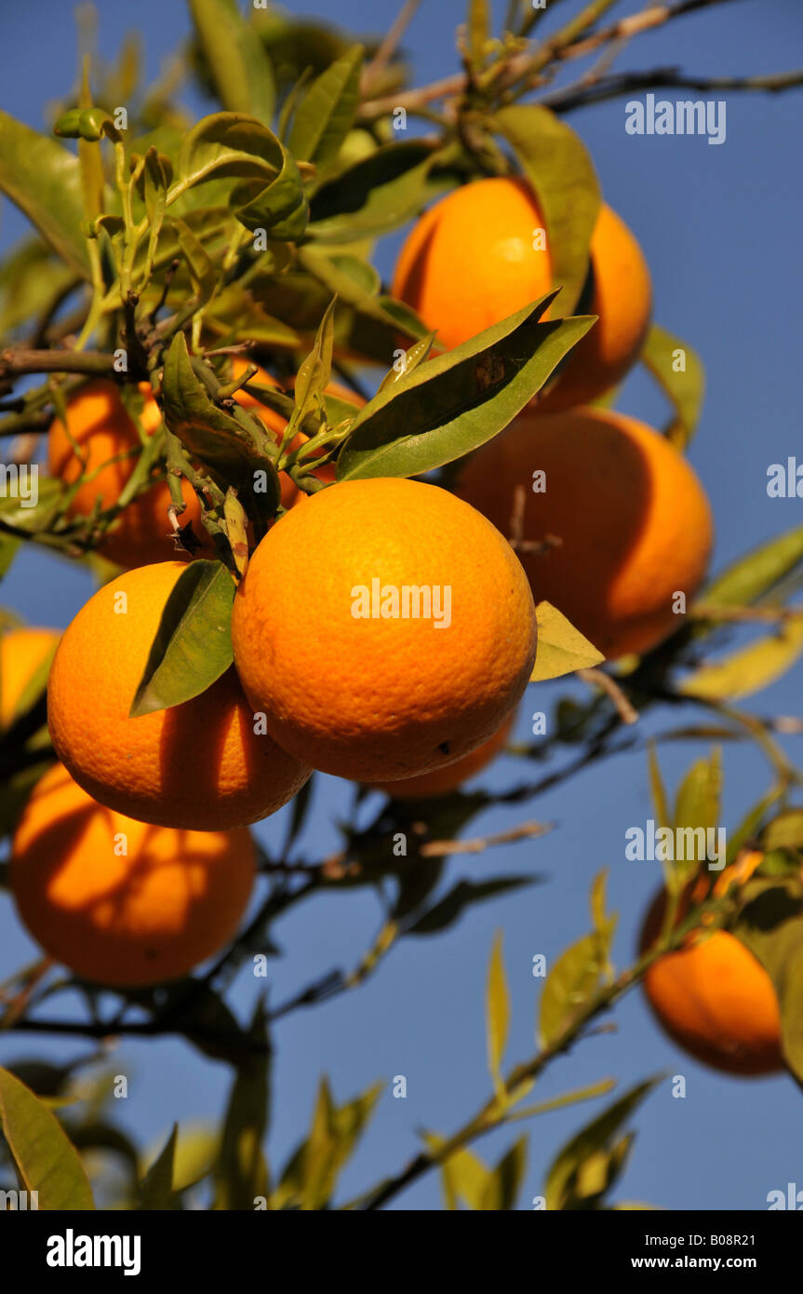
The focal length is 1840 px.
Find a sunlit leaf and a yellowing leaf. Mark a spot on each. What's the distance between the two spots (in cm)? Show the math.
Sunlit leaf: at (557, 189), depth: about 58.7 cm
Yellowing leaf: at (497, 1011), depth: about 67.2 cm
Difference across the image: about 27.9 cm
Depth difference = 67.2 - 58.7 = 8.5 cm
Straight-line distance = sqrt(difference across the image^2 + depth difference^2) = sqrt(27.9^2 + 8.5^2) = 29.2 cm
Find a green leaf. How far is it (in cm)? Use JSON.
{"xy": [457, 397], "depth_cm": 45.3}
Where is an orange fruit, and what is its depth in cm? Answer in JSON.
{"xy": [384, 630], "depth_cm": 42.5}
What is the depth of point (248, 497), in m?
0.45
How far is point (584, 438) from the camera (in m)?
0.67
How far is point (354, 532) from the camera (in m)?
0.42
